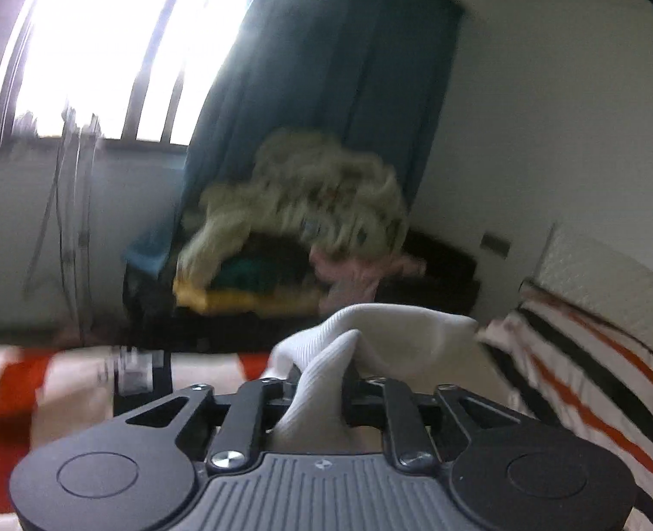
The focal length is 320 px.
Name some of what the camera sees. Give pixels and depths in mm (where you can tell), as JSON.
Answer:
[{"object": "white garment", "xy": [390, 342]}, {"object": "striped bedspread", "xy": [579, 377], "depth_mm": 701}]

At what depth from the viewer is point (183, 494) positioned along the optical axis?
4.3 centimetres

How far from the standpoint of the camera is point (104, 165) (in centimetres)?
107.8

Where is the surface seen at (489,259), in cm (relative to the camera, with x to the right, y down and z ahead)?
(88.6, -4.7, 158.7)

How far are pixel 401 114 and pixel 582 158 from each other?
106.6 centimetres

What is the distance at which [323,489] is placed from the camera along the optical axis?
0.163ft

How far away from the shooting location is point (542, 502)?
0.122ft

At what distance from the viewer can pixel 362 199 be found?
1.291 metres

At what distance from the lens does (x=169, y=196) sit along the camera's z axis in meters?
1.278

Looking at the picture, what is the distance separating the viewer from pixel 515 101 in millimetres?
1407

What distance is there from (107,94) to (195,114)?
0.474 metres

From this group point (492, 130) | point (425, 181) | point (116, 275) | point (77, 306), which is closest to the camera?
point (77, 306)

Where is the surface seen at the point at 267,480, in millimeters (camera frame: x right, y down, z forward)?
(-12, 42, 52)

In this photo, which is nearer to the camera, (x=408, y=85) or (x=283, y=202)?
(x=283, y=202)

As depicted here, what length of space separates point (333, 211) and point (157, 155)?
856 millimetres

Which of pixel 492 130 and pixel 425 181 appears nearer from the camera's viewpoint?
pixel 492 130

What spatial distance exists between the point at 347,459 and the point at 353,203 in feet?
4.241

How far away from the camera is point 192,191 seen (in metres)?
1.247
